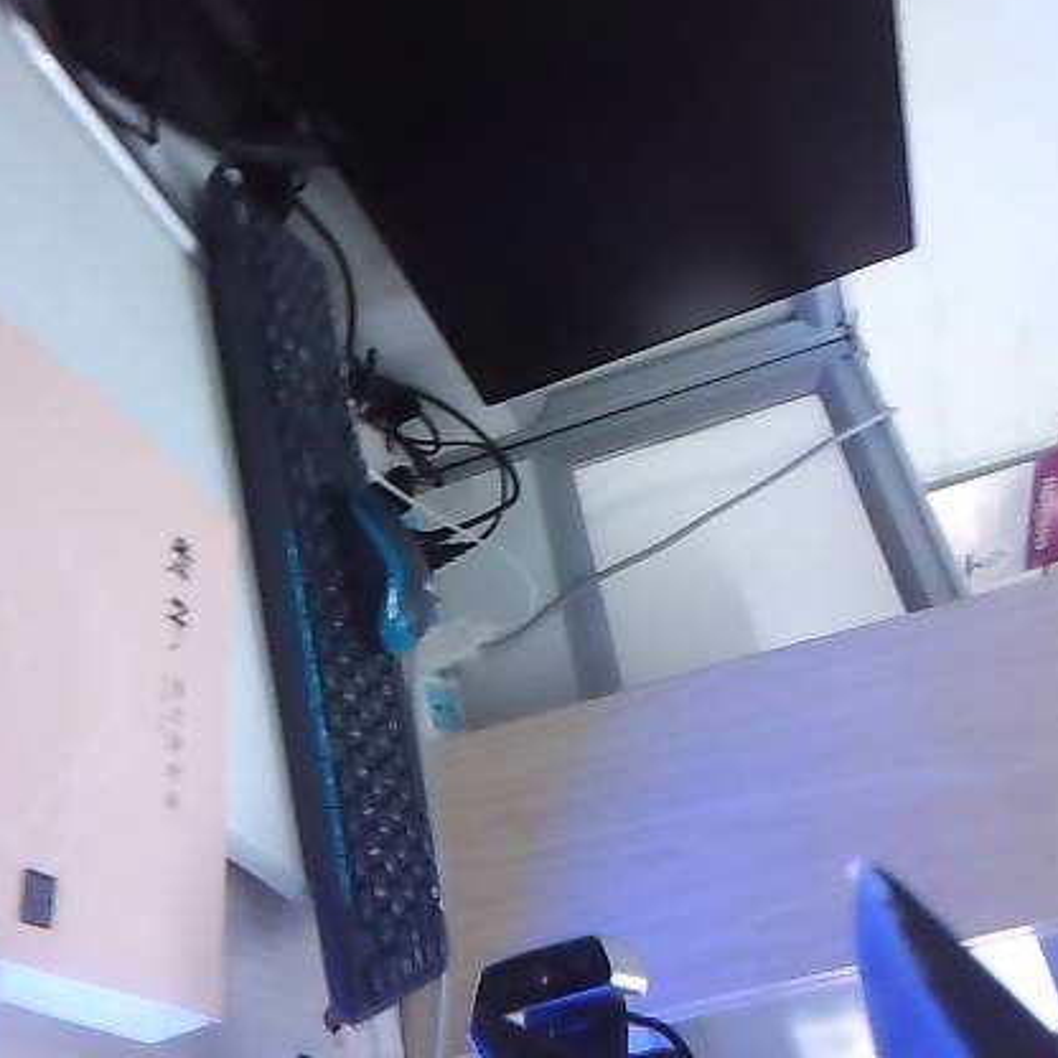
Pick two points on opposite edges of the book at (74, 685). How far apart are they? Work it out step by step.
Physical size ~ 21.2 cm
Opposite edges: (13, 1002), (126, 418)
Size in the image = sqrt((126 - 13)**2 + (1002 - 418)**2) = 595 px
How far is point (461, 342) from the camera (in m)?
0.78
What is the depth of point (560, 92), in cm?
63.2
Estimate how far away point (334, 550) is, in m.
0.62
